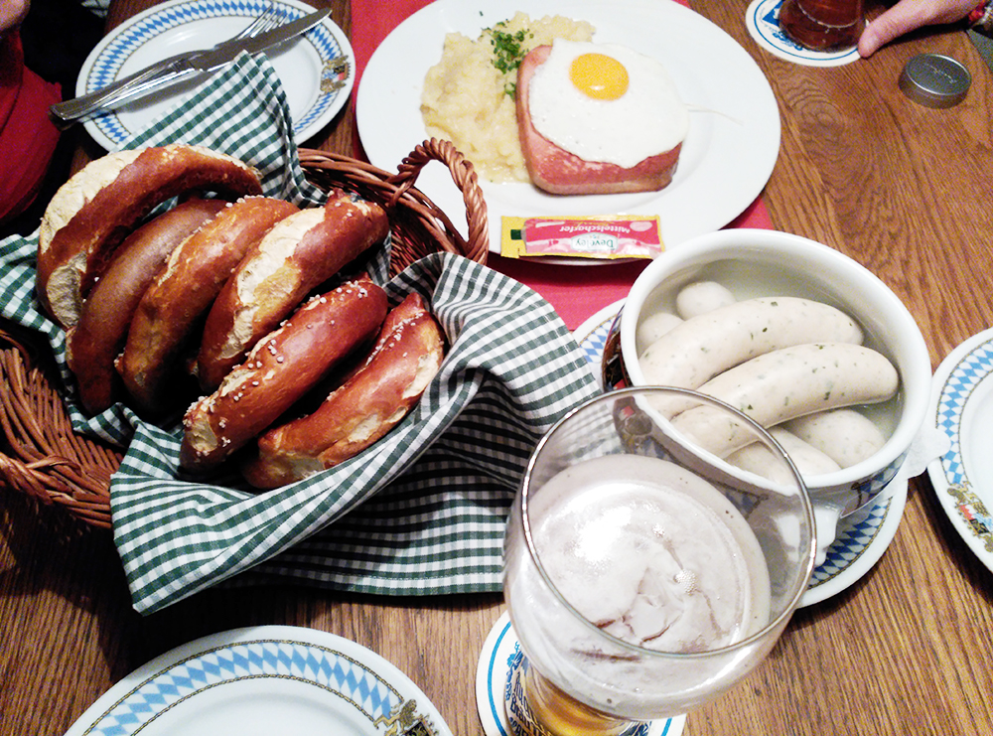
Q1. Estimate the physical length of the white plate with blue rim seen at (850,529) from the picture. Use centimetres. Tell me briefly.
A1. Roughly 18.4 cm.

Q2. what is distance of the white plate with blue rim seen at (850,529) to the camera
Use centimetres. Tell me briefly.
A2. Roughly 42.4 cm.

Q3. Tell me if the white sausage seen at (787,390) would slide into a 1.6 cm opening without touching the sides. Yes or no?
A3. no

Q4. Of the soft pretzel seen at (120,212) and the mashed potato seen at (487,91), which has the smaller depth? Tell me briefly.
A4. The closer one is the soft pretzel.

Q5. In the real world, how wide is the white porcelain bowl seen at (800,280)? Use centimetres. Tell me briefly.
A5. I'd say 14.5 cm.

